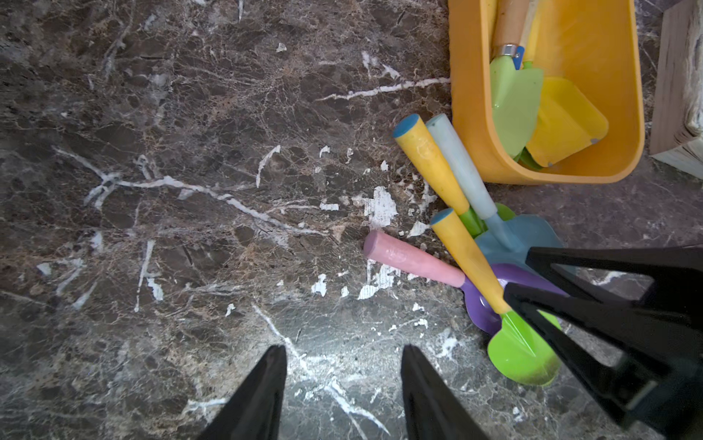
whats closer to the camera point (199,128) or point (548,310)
Point (548,310)
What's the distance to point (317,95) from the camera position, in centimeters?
About 24.0cm
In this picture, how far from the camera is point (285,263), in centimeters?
About 22.4cm
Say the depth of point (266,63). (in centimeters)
About 23.4cm
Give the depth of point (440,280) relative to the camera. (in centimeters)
About 23.5cm
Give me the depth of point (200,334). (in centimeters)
About 20.8cm
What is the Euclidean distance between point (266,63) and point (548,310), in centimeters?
About 28.6cm
